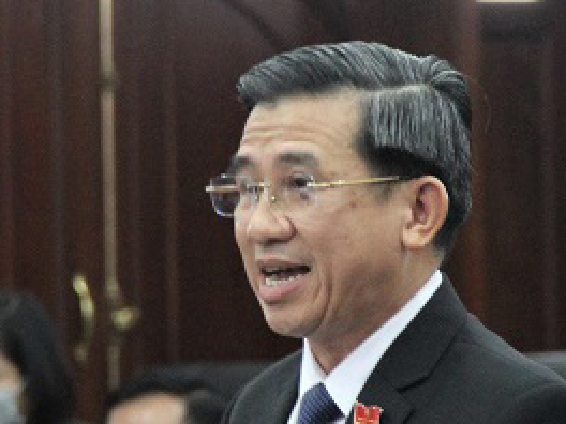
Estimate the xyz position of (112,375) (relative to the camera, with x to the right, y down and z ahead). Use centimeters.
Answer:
(-52, 50, 1597)

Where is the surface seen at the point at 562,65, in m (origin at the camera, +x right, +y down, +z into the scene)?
(0.92, -0.48, 17.26)

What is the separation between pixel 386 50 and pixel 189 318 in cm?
1074

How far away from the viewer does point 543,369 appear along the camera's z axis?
548cm

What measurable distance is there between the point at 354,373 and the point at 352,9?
36.5 feet

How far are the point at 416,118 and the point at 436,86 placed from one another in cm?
9

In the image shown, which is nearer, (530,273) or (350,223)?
(350,223)

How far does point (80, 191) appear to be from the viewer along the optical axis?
1580 cm

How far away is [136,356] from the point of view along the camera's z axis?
1608 centimetres

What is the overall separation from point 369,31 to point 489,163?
2.32ft

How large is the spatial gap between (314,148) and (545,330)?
11.9 metres

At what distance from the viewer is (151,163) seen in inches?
635

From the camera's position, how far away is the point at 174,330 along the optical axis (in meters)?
16.2

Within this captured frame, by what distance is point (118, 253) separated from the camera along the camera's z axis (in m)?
16.0

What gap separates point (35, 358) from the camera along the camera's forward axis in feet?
44.4

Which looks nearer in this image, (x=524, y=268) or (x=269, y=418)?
(x=269, y=418)

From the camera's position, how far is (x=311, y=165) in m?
5.50

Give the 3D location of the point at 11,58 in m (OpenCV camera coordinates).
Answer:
(-0.81, -0.46, 15.69)

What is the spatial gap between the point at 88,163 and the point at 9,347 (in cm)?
224

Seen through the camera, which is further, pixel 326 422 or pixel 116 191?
pixel 116 191

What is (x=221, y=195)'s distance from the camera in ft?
19.1
